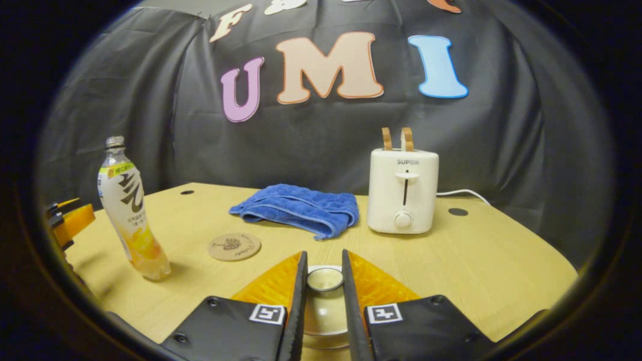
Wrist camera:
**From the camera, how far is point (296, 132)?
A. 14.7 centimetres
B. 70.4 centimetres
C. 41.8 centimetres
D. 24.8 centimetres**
B

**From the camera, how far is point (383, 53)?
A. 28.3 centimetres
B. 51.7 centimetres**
B

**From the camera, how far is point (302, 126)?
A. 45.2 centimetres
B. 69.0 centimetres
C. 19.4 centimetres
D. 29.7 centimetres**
B

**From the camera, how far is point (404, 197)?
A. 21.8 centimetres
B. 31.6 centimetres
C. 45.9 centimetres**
B

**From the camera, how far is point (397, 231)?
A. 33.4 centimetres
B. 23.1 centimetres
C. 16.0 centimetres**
A

